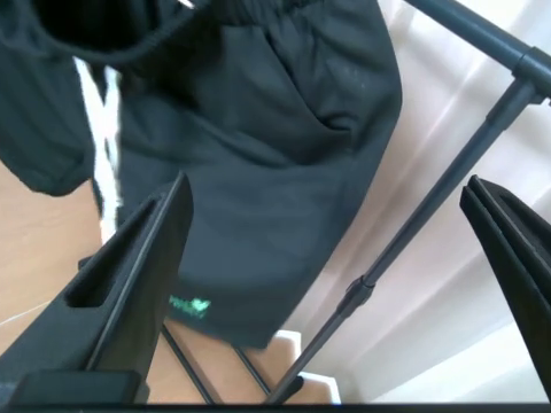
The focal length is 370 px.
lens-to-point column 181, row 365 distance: 1.201m
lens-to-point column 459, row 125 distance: 0.631m
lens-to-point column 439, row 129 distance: 0.669m
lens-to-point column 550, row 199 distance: 0.552m
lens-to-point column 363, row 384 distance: 1.131m
